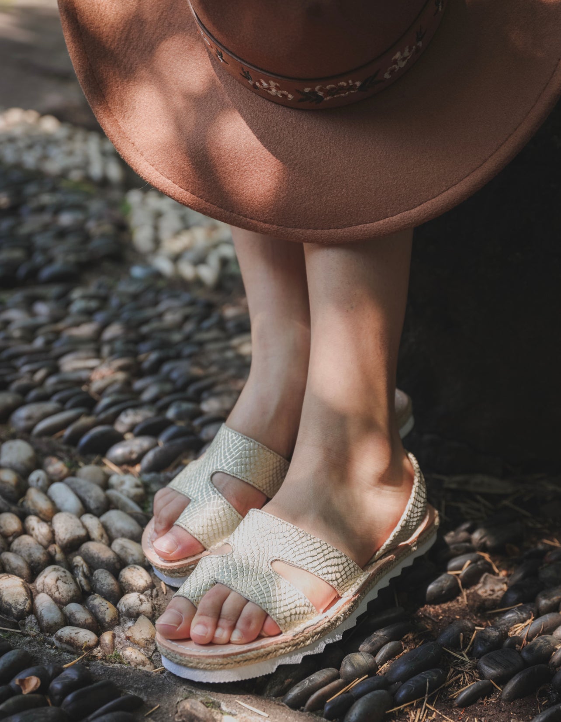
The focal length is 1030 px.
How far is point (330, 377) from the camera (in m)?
0.71
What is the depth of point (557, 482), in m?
0.91
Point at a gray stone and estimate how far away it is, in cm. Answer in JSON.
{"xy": [32, 414], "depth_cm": 97.4}
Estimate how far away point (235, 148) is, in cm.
69.2
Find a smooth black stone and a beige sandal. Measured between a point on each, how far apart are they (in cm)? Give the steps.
Smooth black stone: at (414, 662), depth ≈ 68.7 cm
Beige sandal: at (286, 597), depth ≈ 68.1 cm
Offset across the image ≈ 9.7 cm
Depth offset = 68.7 − 68.1 = 0.6 cm
Straight-line distance = √(offset across the image² + depth offset²) = √(9.7² + 0.6²) = 9.7 cm
